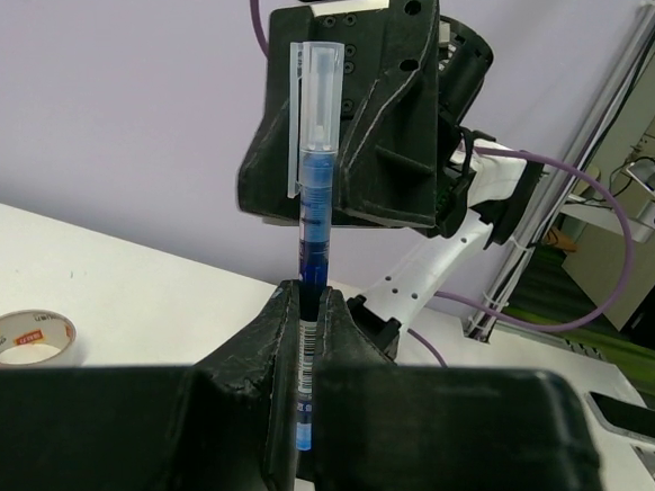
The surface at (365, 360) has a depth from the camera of 8.3 centimeters.
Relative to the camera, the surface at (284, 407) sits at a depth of 7.9 centimeters.
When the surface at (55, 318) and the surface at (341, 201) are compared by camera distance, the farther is the surface at (55, 318).
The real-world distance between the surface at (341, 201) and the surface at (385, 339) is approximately 33.1 centimeters.
